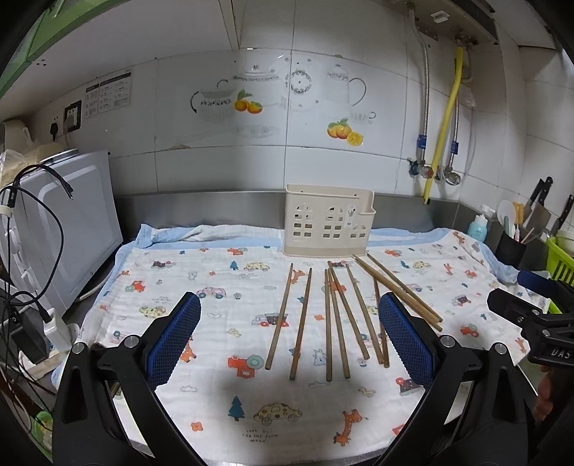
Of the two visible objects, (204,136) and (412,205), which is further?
(412,205)

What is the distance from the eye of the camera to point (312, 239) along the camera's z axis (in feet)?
1.518

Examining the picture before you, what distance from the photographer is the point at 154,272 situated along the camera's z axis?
1.247 feet

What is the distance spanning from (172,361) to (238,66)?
0.550 meters

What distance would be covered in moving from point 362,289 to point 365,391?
0.205 meters

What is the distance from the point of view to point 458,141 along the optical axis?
0.540m

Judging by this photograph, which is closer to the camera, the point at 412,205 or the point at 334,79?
the point at 334,79

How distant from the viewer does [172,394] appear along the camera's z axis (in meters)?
0.179

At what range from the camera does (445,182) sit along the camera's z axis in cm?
61.1

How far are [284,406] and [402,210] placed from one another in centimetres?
59.7

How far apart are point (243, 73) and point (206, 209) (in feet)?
1.117

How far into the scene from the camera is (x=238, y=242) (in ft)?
1.668

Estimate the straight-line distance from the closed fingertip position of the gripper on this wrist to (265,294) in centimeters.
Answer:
24.7

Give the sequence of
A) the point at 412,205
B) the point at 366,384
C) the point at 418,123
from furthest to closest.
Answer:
the point at 412,205
the point at 418,123
the point at 366,384

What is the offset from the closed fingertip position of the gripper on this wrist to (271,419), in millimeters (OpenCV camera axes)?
(-19, 166, 43)

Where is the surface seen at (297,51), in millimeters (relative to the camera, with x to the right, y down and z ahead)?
(20, -433, 397)

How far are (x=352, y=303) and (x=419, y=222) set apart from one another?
0.447 metres

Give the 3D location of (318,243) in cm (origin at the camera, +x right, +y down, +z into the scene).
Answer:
(6.2, 2.5, 46.7)

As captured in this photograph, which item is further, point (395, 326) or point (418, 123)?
point (418, 123)

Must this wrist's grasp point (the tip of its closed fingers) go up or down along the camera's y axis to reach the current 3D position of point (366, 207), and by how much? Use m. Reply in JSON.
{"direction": "up", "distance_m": 0.093}

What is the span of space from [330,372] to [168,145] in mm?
564

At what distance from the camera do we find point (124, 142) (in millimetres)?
418

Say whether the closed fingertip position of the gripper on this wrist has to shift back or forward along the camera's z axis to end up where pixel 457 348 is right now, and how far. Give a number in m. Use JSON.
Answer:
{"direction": "back", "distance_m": 0.075}

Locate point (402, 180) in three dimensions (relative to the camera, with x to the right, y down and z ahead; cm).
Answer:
(33.7, -15.3, 58.7)

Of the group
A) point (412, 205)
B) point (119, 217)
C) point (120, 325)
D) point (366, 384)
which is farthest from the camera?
point (412, 205)

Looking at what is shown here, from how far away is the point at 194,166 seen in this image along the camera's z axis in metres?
0.489

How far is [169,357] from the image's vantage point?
0.229 ft
